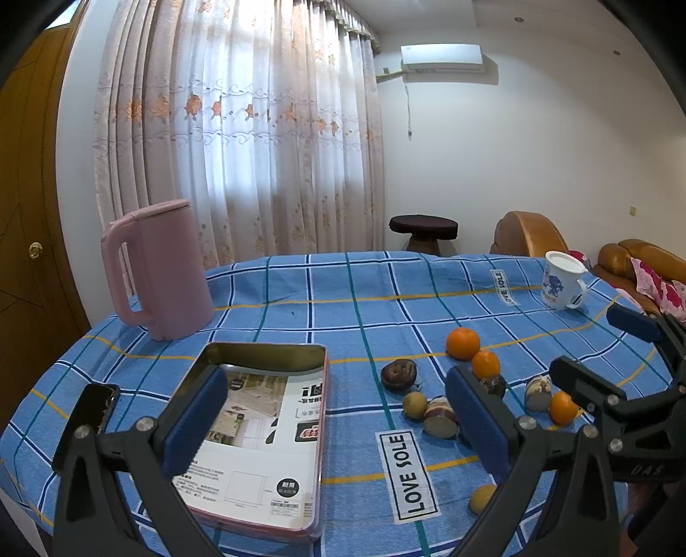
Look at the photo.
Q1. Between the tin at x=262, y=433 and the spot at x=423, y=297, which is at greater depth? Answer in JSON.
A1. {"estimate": "spot at x=423, y=297"}

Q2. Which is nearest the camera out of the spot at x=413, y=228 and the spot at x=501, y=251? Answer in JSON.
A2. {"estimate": "spot at x=501, y=251"}

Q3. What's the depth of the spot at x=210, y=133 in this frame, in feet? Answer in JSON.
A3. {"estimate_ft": 3.0}

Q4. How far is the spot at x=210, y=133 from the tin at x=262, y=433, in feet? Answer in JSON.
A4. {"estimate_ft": 3.9}

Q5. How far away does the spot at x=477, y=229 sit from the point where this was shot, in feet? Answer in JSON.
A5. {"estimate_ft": 7.4}

